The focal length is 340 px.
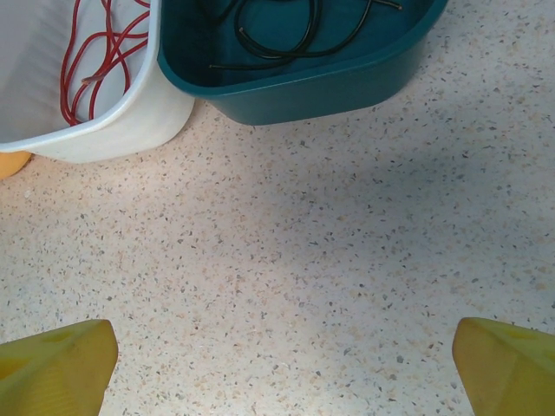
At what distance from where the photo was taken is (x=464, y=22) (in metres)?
0.214

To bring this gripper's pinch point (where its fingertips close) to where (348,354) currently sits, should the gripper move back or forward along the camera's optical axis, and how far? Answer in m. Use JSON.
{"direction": "forward", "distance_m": 0.100}

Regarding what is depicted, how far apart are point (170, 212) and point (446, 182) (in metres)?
0.186

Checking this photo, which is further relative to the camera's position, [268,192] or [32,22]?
[32,22]

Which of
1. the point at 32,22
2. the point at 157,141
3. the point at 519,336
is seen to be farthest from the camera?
the point at 32,22

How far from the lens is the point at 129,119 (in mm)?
205

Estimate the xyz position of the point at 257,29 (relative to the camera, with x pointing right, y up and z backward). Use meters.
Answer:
(-0.016, 0.138, -0.257)

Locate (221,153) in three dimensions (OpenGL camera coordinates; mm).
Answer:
(-42, 42, -248)

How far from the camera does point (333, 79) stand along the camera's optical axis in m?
0.168

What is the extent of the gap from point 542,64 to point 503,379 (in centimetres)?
20.0

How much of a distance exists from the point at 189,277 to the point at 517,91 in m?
0.235

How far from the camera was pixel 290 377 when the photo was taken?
0.655ft

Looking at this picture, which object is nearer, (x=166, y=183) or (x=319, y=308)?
(x=319, y=308)

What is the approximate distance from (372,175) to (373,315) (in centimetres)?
8.3

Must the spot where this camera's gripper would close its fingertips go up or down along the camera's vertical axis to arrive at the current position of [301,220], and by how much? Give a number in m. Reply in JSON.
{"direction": "up", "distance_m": 0.029}

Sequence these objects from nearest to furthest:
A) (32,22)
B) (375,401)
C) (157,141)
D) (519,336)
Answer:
(519,336), (375,401), (157,141), (32,22)

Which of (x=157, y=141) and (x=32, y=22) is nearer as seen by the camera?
(x=157, y=141)

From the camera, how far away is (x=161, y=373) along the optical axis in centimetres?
22.5

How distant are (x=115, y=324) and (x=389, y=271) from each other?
0.194 metres

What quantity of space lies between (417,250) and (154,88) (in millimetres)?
182

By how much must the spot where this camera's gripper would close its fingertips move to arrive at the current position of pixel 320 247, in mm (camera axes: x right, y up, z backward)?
(24, 12, -118)

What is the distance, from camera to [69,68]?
0.310 metres

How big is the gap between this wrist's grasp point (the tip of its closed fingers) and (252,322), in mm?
127

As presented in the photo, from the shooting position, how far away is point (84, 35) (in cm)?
31.5

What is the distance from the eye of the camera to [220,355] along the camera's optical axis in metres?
0.215

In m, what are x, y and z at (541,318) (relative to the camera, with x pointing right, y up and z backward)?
(0.132, -0.054, -0.169)

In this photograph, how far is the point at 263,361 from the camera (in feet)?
0.677
